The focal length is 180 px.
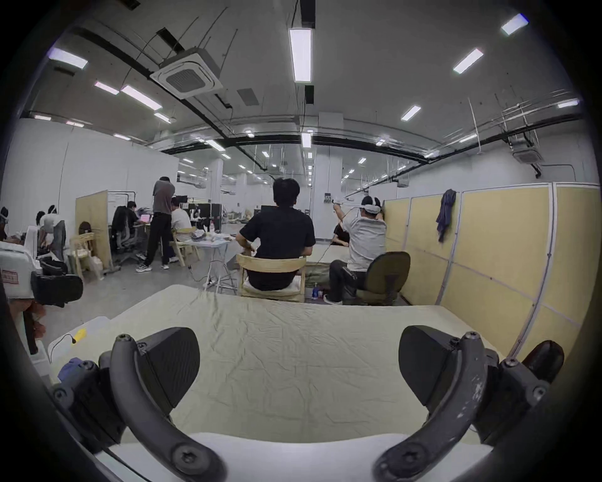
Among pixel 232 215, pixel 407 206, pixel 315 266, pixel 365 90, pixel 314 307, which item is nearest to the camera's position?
pixel 314 307

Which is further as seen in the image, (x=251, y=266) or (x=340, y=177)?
(x=340, y=177)

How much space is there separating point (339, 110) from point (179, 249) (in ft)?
23.241

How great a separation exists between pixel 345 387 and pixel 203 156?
9010 mm

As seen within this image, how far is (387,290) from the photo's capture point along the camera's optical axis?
4.245 ft

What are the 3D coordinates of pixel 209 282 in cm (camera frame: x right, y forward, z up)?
(-126.3, 221.2, -56.7)

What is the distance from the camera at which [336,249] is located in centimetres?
274.2

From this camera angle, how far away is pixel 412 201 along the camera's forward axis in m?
2.130

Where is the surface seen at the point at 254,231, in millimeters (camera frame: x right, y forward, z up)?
(-349, 1292, 77)

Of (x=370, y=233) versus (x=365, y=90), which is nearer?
(x=370, y=233)

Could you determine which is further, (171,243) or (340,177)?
(340,177)

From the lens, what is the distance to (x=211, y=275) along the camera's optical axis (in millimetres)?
2134

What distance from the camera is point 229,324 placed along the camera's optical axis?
30.10 inches

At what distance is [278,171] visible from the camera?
782.4 cm

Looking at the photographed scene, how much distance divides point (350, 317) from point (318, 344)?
295mm

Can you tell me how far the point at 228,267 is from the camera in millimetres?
2026

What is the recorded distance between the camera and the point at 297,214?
4.468ft

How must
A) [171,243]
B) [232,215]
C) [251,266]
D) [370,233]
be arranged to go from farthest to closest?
[232,215] → [171,243] → [370,233] → [251,266]

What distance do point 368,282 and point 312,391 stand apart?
98.5 cm

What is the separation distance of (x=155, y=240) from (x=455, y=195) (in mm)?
4147

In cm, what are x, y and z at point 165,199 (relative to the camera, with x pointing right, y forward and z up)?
(-225.5, 234.9, 69.3)

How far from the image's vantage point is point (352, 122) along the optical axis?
6166mm

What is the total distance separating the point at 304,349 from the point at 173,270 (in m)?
2.920
